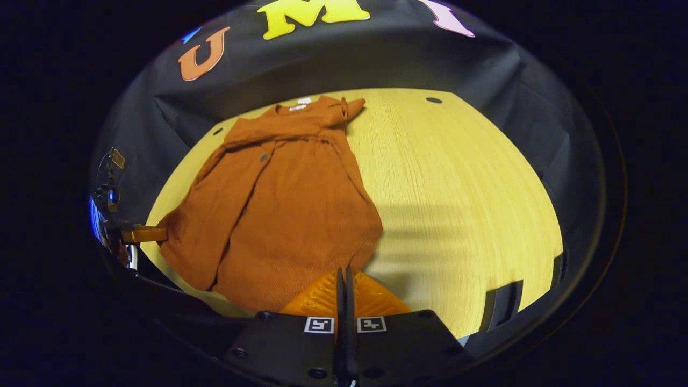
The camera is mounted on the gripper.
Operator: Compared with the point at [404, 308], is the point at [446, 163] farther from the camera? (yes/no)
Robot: yes
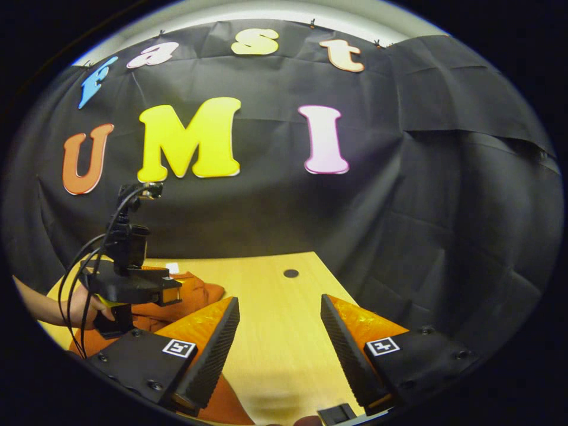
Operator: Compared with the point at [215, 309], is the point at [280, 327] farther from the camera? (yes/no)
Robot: yes
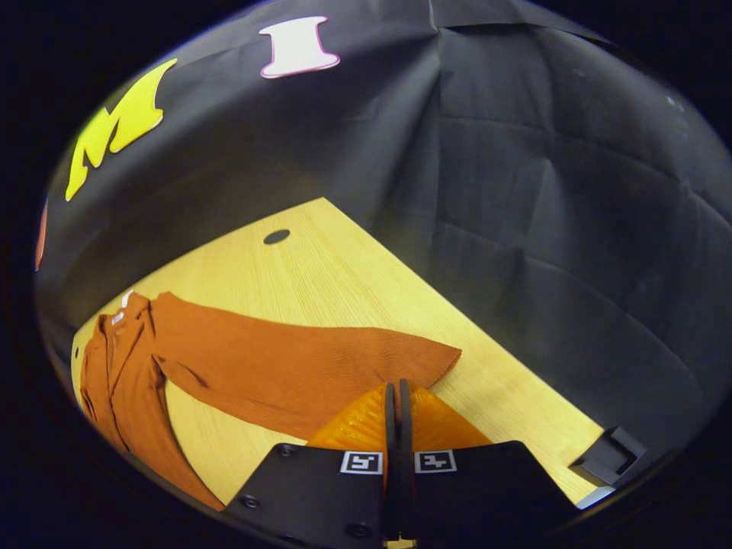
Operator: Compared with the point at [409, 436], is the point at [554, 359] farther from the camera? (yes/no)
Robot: yes
